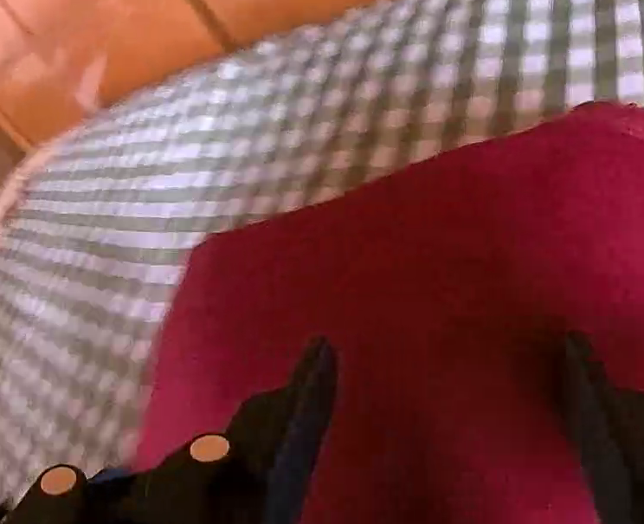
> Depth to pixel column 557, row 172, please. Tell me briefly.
Looks like 14.1 cm.
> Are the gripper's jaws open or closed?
The gripper's jaws are open.
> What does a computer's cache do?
A cache keeps frequently used data close at hand so it can be accessed faster.
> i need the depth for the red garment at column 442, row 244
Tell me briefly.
About 15.2 cm.
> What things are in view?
A piece of red fabric, a checked cloth, an orange-brown tiled surface and a black gripper are in view.
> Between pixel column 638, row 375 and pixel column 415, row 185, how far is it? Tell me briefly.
9.2 cm
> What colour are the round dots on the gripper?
Orange-tan
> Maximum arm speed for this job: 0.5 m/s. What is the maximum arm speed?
The maximum arm speed is 0.5 m/s.
